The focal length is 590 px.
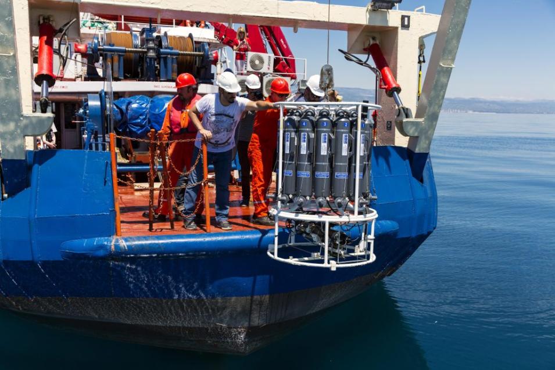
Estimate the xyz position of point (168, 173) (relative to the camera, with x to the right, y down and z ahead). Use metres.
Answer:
(-1.12, -0.12, 6.11)

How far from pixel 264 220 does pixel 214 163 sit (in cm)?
74

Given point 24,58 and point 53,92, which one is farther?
point 53,92

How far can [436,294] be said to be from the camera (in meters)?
8.73

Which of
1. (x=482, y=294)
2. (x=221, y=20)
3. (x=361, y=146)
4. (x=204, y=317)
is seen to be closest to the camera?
(x=361, y=146)

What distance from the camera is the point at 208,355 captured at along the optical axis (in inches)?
253

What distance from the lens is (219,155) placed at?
5.71 meters

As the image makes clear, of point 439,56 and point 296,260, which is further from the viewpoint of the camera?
point 439,56

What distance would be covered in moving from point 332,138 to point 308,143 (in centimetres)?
21

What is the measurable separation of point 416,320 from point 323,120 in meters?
3.94

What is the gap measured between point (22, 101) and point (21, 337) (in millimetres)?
2964

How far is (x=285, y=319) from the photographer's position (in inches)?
242

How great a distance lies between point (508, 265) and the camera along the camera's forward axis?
398 inches

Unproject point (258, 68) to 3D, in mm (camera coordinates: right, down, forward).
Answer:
(-432, -2617, 13328)

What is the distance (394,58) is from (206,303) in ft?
12.8

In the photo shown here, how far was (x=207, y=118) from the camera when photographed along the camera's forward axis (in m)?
5.56

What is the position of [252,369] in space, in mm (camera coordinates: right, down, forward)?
(-265, 1957, 6270)

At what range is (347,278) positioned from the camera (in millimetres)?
6465

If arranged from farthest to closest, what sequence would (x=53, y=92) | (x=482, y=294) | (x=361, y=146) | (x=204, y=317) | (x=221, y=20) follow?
(x=53, y=92) → (x=482, y=294) → (x=221, y=20) → (x=204, y=317) → (x=361, y=146)

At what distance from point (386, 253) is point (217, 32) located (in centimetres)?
1010

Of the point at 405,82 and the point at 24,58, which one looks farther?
the point at 405,82

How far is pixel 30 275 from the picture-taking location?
5.55 m

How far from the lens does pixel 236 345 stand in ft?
20.1
